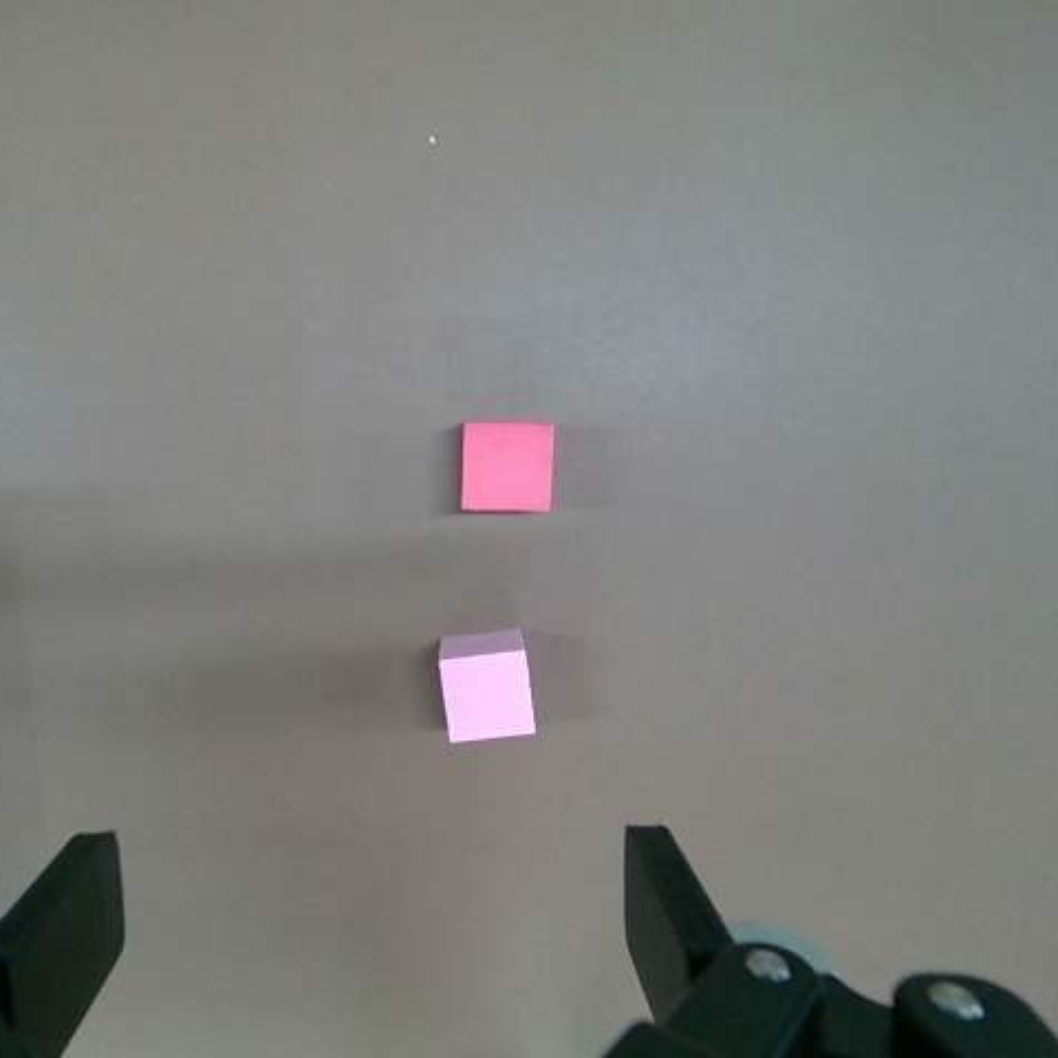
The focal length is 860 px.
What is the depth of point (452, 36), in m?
0.592
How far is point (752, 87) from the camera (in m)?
0.585
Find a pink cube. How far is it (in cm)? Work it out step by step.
Location: (486, 684)
Edges: (480, 635), (492, 738)
Apparent size = sqrt((492 - 480)^2 + (738 - 635)^2) = 104 px
Actual size ≈ 7.3 cm
Distance = focal length * actual size / apparent size = 860 * 7.3 / 104 = 60.4 cm
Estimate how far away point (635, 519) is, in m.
0.627
